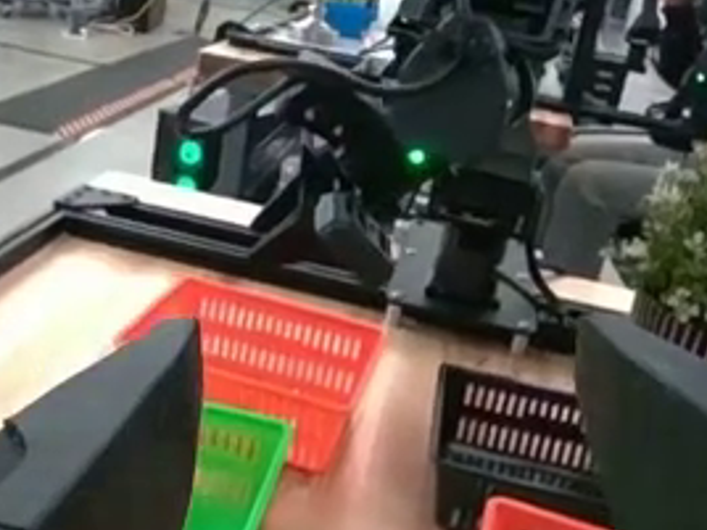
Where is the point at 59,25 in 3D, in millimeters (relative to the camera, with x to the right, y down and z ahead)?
(-1841, -1500, 5187)

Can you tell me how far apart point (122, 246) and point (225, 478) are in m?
0.351

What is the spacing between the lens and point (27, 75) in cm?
432.1

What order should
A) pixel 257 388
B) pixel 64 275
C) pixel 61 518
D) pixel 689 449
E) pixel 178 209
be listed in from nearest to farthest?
pixel 61 518, pixel 689 449, pixel 257 388, pixel 64 275, pixel 178 209

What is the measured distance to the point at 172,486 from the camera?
9.0 cm

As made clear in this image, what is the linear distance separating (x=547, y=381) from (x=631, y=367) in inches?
24.09

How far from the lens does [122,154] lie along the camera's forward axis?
11.358ft

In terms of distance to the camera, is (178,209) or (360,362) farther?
(178,209)

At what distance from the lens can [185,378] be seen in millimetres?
92

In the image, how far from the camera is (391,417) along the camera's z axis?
1.952 ft

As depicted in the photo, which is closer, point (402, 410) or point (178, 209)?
point (402, 410)

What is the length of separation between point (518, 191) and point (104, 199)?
15.37 inches

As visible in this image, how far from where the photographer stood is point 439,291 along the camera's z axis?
2.443ft

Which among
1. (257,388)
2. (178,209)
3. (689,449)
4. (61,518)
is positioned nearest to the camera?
(61,518)

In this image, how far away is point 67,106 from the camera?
3908 millimetres

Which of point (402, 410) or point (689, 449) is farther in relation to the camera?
point (402, 410)

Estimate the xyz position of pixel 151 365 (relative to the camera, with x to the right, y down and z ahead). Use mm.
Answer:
(-21, 10, 88)

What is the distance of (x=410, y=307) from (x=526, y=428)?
18.9cm

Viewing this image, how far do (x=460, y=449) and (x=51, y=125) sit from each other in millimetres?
3469

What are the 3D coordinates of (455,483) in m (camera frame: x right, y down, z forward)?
(0.055, 0.118, 0.474)

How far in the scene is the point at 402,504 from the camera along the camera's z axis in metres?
0.511

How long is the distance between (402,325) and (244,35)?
1379 mm

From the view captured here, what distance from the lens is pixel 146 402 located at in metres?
0.079
